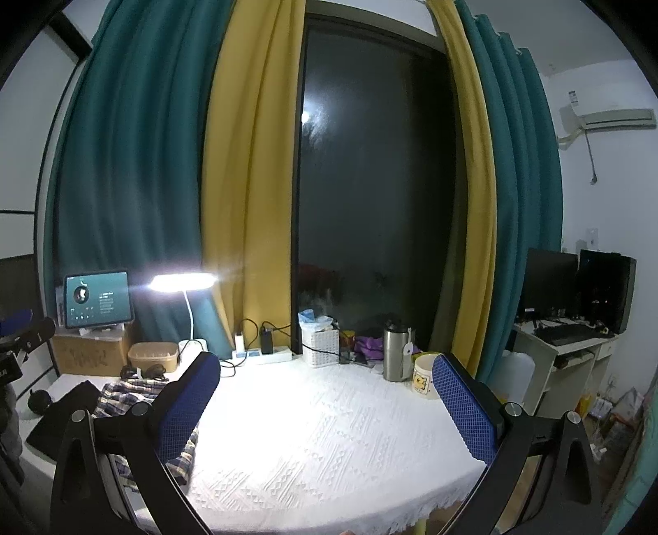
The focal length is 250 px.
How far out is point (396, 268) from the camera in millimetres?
890

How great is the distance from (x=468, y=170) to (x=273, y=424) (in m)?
0.99

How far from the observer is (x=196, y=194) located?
1.847 ft

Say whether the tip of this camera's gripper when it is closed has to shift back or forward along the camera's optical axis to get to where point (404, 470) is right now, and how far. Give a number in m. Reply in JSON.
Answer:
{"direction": "forward", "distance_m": 0.204}

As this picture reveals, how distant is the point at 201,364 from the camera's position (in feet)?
0.30

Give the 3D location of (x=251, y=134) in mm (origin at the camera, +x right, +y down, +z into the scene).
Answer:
(-210, -411, 600)

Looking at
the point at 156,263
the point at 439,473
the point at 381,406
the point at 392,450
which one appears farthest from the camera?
the point at 156,263

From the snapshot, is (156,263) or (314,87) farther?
(314,87)

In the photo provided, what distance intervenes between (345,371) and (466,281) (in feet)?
1.71

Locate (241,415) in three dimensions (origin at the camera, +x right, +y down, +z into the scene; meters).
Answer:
(-0.191, 0.298, 0.486)

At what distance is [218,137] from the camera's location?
1.761 ft

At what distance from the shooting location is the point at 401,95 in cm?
78.6

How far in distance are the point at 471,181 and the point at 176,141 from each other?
941mm

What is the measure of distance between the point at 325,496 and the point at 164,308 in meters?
0.67

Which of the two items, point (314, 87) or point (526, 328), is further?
point (526, 328)

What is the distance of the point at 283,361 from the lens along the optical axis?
76.5 cm

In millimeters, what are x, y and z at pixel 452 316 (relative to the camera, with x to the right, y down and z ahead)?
(478, 133, 880)

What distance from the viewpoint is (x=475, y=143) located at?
68.7cm

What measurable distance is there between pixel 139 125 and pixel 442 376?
0.88 m

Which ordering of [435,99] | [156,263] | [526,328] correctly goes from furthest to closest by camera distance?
1. [526,328]
2. [435,99]
3. [156,263]

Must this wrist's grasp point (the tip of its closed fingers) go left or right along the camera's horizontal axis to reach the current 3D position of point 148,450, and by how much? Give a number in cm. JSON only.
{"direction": "left", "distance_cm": 5.2}

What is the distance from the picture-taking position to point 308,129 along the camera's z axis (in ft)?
2.37

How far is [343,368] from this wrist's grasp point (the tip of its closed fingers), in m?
0.64

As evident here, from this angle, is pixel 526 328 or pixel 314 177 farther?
pixel 526 328

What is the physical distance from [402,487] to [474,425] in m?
0.37

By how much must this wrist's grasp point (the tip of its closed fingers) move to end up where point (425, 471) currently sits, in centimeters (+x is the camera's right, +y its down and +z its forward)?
(16.7, 28.9, 19.1)

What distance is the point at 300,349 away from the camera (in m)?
0.82
